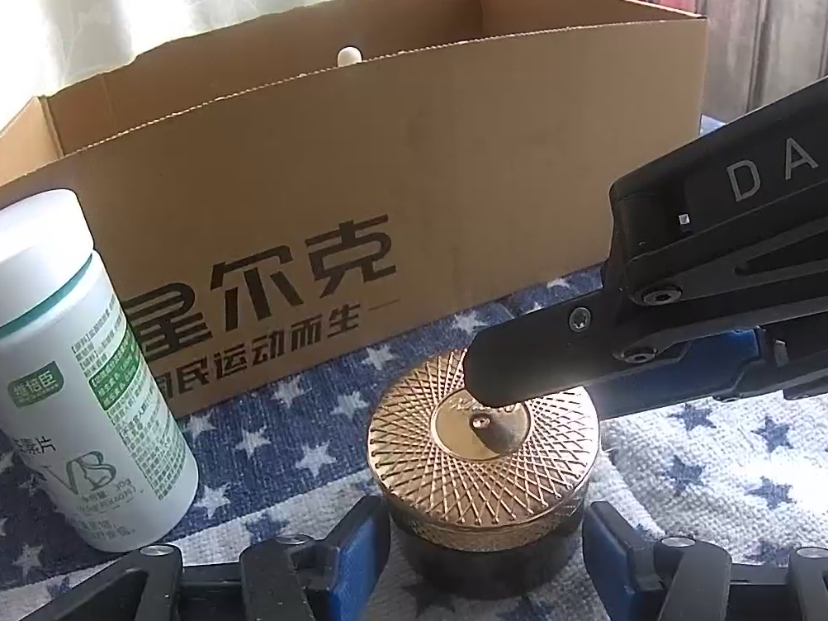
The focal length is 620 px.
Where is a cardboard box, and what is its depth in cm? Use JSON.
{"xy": [281, 209], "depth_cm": 18.1}
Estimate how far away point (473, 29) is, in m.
0.381
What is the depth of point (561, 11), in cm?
30.5
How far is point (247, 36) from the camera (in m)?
0.316
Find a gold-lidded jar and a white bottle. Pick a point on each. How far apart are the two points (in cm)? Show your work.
Gold-lidded jar: at (483, 488), depth ≈ 13.0 cm
White bottle: at (24, 298), depth ≈ 11.1 cm
Gap across the image ≈ 11.2 cm
Depth gap = 13.0 − 11.1 = 1.9 cm
Straight-line distance = √(gap across the image² + depth gap²) = √(11.2² + 1.9²) = 11.4 cm
